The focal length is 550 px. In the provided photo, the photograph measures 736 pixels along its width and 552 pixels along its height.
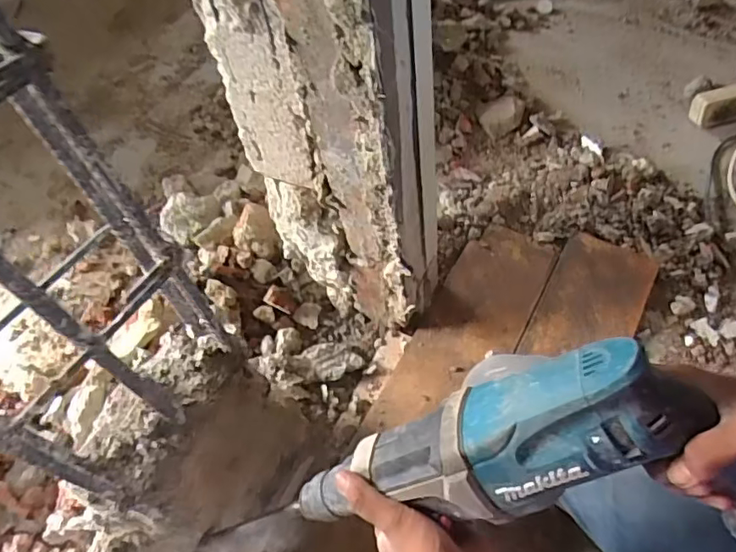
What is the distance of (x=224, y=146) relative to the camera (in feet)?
3.95

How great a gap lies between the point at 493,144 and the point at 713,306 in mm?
500

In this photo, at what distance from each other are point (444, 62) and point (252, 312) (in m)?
0.68

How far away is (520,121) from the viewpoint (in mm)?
1103

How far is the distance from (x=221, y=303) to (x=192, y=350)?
12.74 inches

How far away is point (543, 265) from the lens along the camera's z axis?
2.998 feet

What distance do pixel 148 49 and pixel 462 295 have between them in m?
1.11

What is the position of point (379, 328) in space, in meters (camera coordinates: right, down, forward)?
(0.021, 0.087, 0.913)

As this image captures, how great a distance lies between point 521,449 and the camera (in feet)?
1.21

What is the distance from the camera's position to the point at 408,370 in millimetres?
851

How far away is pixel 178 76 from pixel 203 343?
1.03 m

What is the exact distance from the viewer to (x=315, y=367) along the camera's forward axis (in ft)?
2.80

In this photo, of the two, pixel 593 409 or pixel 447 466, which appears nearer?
pixel 593 409

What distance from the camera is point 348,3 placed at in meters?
0.41

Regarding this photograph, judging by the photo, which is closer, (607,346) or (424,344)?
(607,346)

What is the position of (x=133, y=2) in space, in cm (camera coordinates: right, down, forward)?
(-61.7, -72.1, 144.8)

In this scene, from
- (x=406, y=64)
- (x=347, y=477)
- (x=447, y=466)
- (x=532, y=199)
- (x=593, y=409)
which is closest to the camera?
(x=593, y=409)

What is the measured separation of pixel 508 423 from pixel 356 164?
322 mm

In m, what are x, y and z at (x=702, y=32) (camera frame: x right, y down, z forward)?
(0.779, -0.567, 1.217)

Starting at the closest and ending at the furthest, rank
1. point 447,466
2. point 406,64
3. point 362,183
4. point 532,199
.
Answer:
1. point 447,466
2. point 406,64
3. point 362,183
4. point 532,199

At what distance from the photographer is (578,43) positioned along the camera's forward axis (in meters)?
1.26

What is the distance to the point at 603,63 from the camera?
121.4 centimetres
